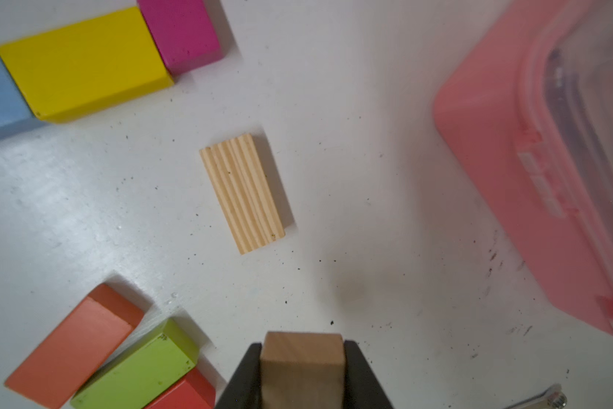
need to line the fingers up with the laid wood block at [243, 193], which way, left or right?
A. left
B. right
A

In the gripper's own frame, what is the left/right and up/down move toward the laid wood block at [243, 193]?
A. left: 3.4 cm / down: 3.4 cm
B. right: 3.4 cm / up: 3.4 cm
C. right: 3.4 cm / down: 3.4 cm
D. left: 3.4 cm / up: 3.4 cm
D

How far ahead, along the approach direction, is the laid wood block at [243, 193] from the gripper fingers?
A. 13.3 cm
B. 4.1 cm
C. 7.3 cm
C

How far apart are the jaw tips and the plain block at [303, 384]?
1.4 cm.

